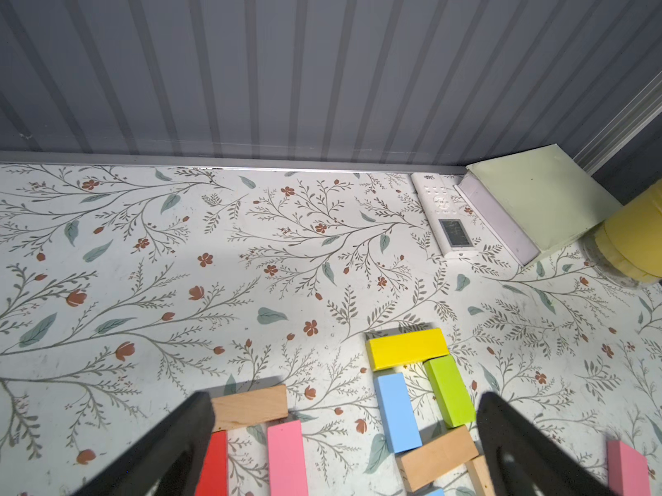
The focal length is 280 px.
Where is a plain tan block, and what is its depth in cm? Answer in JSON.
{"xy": [248, 408], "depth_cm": 24.0}
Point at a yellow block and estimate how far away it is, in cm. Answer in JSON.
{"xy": [397, 350], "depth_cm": 29.9}
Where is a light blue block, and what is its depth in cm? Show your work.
Pixel: (400, 426)
Edges: (381, 416), (412, 408)
Size in pixels = sqrt((412 - 381)**2 + (416 - 408)**2) = 32 px
Real size ~ 3.1 cm
Depth = focal length * real size / size in pixels = 280 * 3.1 / 32 = 27.1 cm
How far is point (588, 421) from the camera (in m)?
0.316
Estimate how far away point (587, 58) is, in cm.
44.4
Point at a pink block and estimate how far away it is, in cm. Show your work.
Pixel: (284, 436)
Edges: (268, 460), (304, 458)
Size in pixels = sqrt((304 - 268)**2 + (460 - 458)**2) = 36 px
Real size ~ 2.9 cm
Depth = focal length * real size / size in pixels = 280 * 2.9 / 36 = 22.6 cm
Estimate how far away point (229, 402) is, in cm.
23.9
